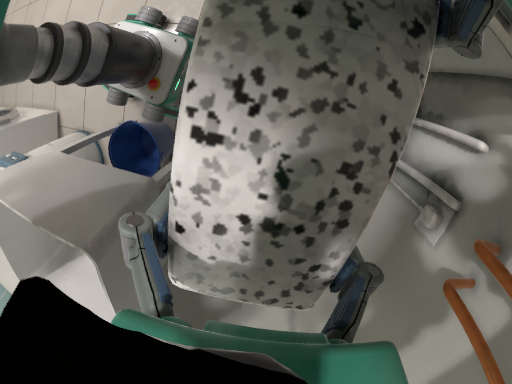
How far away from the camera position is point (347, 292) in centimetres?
8.4

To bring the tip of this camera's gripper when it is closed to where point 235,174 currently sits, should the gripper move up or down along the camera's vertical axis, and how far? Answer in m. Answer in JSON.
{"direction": "up", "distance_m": 0.023}

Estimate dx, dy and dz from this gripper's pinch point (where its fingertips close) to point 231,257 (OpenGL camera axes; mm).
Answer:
(-12, -11, 37)

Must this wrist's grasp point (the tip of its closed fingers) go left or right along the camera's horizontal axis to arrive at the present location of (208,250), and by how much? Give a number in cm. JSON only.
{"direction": "left", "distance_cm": 2.1}

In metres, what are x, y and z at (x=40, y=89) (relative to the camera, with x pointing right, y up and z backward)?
(-1.539, 0.732, -0.872)

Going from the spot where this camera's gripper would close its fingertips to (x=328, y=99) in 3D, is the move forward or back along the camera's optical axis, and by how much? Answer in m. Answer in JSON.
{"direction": "back", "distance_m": 0.066}

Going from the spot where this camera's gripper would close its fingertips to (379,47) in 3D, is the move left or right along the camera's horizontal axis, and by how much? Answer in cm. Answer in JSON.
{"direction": "right", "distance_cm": 3.8}

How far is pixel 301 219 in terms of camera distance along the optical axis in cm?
7.9

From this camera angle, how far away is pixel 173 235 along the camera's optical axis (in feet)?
0.283

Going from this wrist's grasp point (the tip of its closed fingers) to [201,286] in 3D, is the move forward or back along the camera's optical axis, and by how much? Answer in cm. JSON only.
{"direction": "back", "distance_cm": 2.7}

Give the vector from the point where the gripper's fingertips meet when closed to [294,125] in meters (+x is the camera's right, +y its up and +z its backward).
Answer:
(0.011, 0.037, 0.062)

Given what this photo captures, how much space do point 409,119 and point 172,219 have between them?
9.8cm

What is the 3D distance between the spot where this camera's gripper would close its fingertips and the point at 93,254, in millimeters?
332

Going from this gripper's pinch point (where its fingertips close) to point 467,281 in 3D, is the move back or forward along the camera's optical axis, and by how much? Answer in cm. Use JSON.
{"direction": "forward", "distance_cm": 7.1}

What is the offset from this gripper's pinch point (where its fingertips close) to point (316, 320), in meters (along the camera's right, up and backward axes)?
(0.225, -0.463, -0.567)

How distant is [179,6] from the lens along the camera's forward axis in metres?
0.740

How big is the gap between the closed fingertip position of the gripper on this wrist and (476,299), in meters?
0.385

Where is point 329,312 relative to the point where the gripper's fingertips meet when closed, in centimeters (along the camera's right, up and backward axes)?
(24.8, -39.2, -50.5)

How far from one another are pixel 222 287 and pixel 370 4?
131mm

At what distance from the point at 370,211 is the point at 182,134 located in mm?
75
